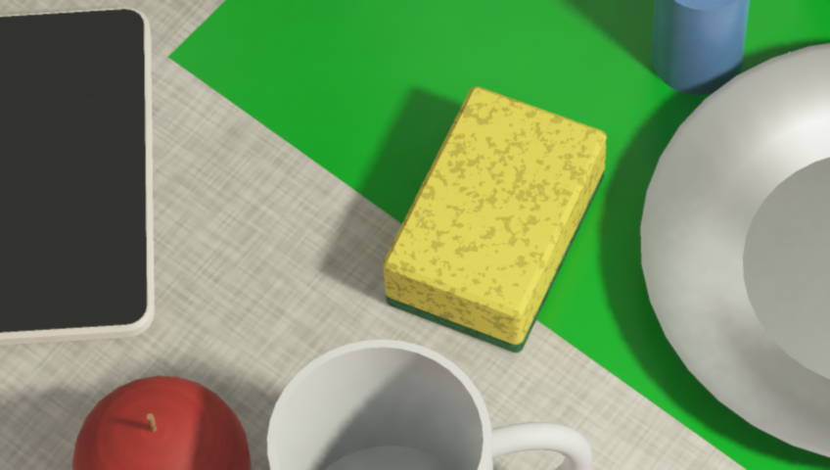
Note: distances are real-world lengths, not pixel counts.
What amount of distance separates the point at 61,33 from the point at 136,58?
3.4cm

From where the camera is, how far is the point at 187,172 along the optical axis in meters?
1.203

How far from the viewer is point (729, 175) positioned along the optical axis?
118.1 cm

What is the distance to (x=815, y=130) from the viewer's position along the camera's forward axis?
1.193 metres

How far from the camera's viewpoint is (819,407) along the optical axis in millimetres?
1130

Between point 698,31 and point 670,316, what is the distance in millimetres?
116

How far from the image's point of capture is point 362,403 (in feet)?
3.617

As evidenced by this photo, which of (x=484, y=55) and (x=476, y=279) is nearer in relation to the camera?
(x=476, y=279)

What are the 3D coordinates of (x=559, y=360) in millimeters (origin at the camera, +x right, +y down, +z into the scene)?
(56, 49, 1156)

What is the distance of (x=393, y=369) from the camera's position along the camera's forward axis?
1.080 m

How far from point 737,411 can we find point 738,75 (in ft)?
0.486

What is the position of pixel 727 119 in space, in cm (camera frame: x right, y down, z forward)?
(12.4, -4.5, 118.5)

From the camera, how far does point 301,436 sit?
1.092 metres

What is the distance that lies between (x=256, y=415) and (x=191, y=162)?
0.117m

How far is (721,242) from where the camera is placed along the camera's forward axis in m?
1.170

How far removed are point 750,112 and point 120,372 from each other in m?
0.269

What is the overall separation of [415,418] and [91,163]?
7.19 inches

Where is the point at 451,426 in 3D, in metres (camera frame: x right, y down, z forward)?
(0.013, 0.070, 1.100)

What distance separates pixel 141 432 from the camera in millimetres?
1080
